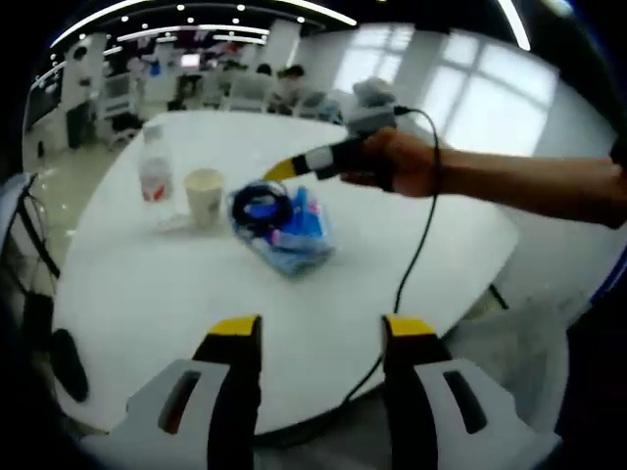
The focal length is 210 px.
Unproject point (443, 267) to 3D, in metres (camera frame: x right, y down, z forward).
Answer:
(0.295, 0.090, 0.435)

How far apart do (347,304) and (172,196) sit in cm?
31.6

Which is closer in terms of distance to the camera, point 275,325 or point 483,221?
point 275,325

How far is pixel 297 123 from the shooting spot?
3.216ft

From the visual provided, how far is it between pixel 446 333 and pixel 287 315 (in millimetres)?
290

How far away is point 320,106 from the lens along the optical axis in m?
2.591

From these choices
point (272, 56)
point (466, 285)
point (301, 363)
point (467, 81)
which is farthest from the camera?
point (272, 56)

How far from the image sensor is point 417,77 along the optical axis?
223.4 cm

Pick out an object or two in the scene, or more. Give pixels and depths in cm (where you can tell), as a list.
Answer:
- clear water bottle (152, 176)
- black cable coil (260, 206)
- paper cup (204, 196): 26.7 cm
- white round table (176, 294): 21.7 cm
- blue wipes pack (299, 240): 31.7 cm
- thin black wire (411, 264)

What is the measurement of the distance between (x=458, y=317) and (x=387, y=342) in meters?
0.376

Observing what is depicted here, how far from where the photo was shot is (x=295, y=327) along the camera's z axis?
245 millimetres

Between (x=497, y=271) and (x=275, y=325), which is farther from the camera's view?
(x=497, y=271)

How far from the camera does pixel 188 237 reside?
0.289 metres

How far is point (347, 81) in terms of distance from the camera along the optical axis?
3.525 metres

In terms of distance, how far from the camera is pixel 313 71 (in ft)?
14.269

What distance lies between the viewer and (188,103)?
7.767 feet

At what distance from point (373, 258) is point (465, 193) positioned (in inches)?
8.70

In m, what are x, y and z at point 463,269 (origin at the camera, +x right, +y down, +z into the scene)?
(0.384, 0.105, 0.457)
